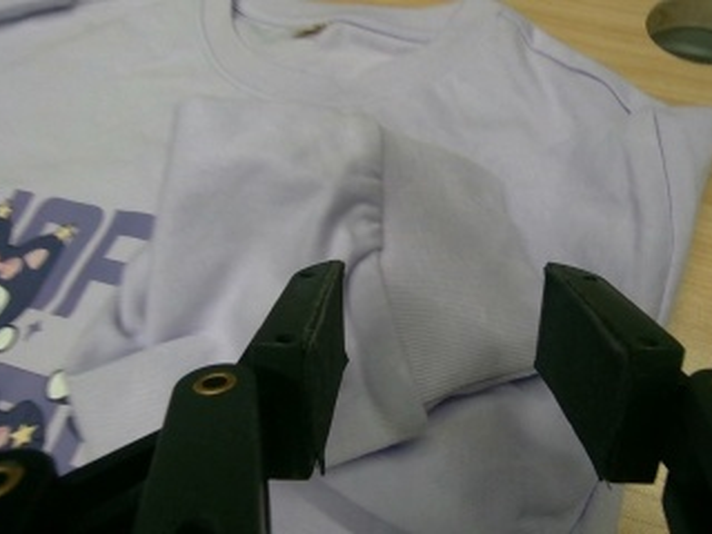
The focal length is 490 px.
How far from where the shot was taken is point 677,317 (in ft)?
0.449

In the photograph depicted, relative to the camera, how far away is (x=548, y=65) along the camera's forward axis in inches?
7.82

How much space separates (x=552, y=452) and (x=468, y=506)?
29 millimetres

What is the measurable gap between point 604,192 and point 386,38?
126 millimetres

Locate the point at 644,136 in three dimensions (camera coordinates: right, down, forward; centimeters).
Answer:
(10.8, -4.9, 17.1)

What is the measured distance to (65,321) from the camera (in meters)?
0.180

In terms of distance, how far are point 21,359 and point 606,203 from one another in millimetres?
208

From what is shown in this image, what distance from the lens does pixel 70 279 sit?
189 millimetres

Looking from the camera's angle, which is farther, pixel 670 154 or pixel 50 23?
pixel 50 23

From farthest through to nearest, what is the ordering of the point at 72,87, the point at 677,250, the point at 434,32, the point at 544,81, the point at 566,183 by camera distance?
the point at 72,87 > the point at 434,32 > the point at 544,81 > the point at 566,183 > the point at 677,250

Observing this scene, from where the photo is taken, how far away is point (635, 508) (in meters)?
0.112

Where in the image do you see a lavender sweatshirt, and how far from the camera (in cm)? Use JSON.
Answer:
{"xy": [65, 123], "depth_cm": 23.8}

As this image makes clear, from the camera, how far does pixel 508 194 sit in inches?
6.70

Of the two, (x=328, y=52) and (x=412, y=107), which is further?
(x=328, y=52)

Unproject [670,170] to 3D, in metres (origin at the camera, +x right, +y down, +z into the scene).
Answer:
(0.111, -0.034, 0.161)

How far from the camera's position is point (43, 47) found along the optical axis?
27.5 cm

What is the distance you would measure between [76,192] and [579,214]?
7.91 inches

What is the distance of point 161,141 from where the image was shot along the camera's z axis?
21.9cm
